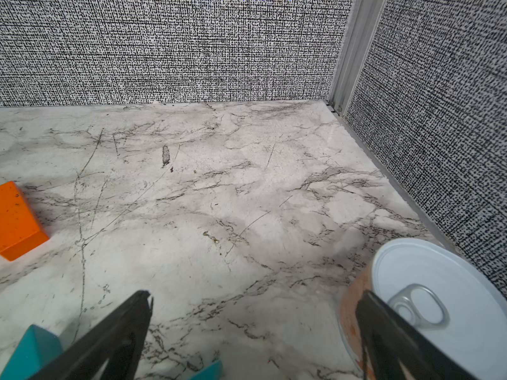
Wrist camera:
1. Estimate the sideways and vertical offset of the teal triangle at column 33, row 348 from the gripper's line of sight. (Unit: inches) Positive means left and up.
(+5.1, -1.8)
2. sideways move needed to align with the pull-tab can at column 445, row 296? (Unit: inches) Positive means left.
-4.3
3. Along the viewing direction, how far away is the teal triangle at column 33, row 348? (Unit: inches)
4.9
